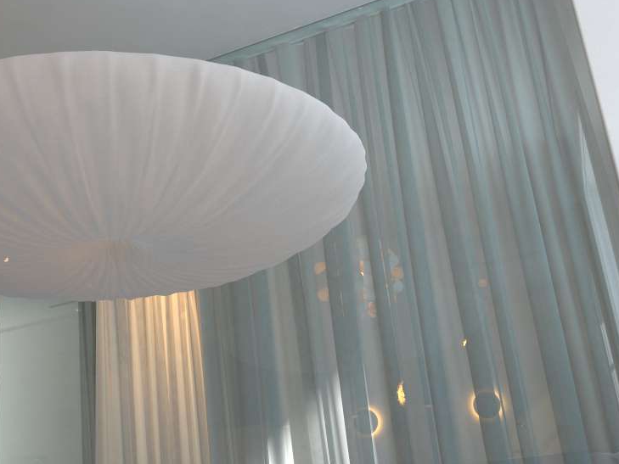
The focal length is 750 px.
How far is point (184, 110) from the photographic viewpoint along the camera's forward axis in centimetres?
155

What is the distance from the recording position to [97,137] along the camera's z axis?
1.53m

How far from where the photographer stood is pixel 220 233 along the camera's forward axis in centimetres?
197

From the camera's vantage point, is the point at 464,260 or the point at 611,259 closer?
the point at 611,259

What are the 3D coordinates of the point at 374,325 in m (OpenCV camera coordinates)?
(0.26, 0.37, 2.96)

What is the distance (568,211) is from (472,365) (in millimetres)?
662

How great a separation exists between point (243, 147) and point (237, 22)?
185 cm

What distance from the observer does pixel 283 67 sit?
3.44 m

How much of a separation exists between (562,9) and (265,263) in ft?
5.36

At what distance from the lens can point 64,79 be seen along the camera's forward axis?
4.74 ft

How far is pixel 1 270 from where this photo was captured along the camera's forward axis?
202cm

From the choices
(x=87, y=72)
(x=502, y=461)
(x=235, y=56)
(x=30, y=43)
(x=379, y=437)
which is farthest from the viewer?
(x=235, y=56)

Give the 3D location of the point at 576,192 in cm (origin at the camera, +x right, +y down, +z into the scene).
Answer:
(97, -14, 283)

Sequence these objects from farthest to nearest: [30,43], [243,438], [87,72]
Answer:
[30,43] > [243,438] > [87,72]

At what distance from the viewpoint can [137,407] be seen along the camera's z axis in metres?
3.23

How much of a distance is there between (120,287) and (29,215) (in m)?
0.64

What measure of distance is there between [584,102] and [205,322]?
1742mm

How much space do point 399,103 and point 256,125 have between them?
5.37 feet

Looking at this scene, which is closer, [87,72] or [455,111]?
[87,72]

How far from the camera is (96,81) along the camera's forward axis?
146 centimetres

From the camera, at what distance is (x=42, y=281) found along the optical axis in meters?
2.15

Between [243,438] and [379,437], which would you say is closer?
[379,437]

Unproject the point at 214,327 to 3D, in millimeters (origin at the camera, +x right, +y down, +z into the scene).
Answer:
(-410, 410, 3204)
